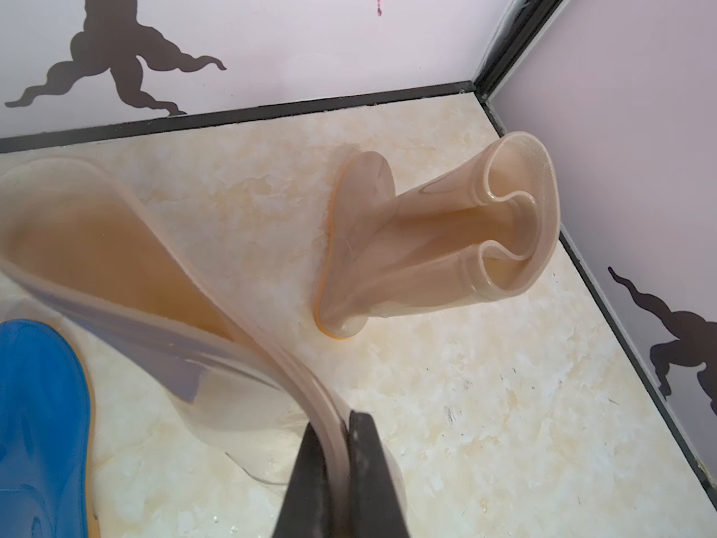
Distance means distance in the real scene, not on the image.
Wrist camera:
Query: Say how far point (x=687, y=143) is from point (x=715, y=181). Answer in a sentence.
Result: The direct distance between point (x=687, y=143) and point (x=715, y=181) works out to 5.4 cm.
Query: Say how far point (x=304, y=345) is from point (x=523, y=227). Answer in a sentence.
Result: The direct distance between point (x=304, y=345) and point (x=523, y=227) works out to 26.9 cm.
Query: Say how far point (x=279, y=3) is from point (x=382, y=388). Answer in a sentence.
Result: The direct distance between point (x=279, y=3) and point (x=382, y=388) works out to 45.7 cm.
